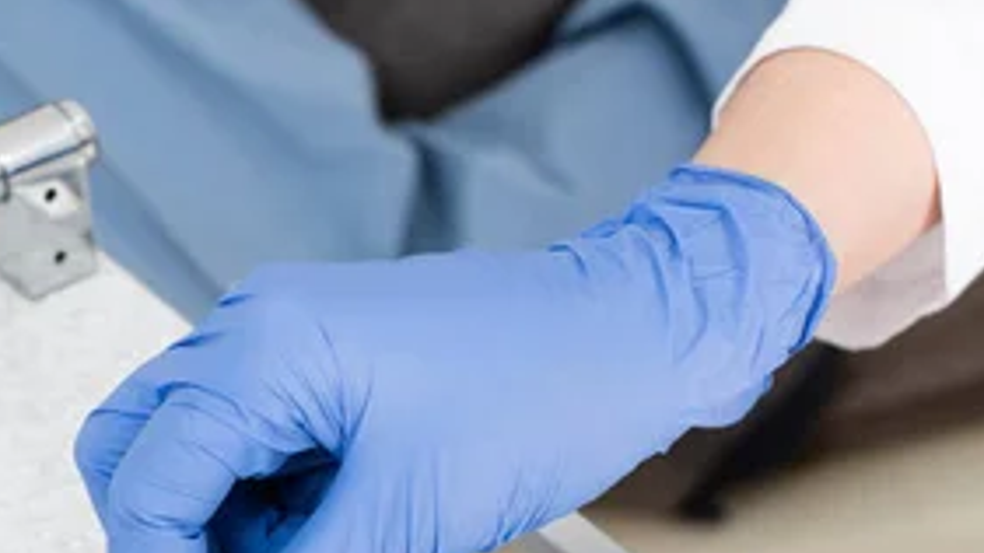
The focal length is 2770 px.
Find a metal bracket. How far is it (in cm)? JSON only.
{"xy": [43, 232], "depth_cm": 67.1}
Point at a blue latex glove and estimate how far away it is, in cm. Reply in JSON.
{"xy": [421, 421], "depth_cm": 56.7}
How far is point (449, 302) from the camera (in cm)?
57.7
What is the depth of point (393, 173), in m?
0.783
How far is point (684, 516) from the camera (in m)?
0.875
